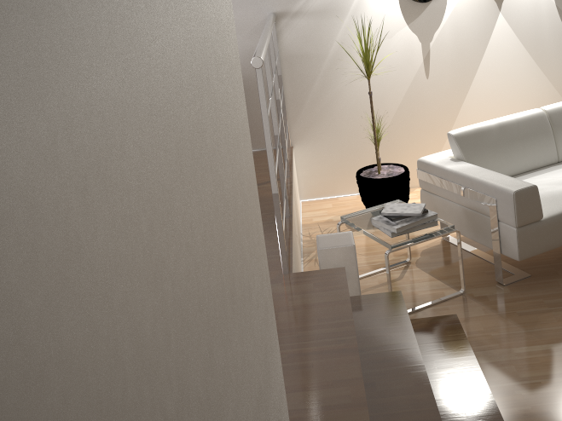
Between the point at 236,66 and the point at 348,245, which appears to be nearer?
the point at 236,66

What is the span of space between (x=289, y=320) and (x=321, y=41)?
9.46ft

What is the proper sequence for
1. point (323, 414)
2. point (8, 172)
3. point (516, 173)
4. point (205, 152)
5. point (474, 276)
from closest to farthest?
point (8, 172) < point (205, 152) < point (323, 414) < point (474, 276) < point (516, 173)

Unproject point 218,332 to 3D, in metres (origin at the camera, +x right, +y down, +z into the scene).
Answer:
(-0.10, 0.19, 1.25)

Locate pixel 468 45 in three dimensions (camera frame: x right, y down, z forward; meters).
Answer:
(1.42, -1.23, 5.51)

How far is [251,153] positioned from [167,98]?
1.15 meters

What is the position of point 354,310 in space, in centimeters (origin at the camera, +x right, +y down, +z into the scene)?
(33, 45, 354)

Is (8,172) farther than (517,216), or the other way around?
(517,216)

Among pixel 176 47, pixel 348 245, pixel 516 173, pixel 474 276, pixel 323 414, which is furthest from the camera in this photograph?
pixel 516 173

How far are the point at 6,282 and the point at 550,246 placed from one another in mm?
3981

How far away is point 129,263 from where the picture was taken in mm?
741

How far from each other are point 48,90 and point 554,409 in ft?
10.1

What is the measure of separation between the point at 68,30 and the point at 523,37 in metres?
5.40

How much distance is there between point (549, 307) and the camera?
155 inches

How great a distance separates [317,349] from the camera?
2975 mm

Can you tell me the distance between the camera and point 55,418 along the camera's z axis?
0.53 metres

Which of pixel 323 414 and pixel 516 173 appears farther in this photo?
pixel 516 173

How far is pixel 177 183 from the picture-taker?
102 cm

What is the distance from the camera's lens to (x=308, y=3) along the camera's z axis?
17.8 feet

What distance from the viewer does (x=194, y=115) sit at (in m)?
1.21

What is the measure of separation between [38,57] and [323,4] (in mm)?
5116

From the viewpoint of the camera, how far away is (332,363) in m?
2.87

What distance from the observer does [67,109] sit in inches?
23.3
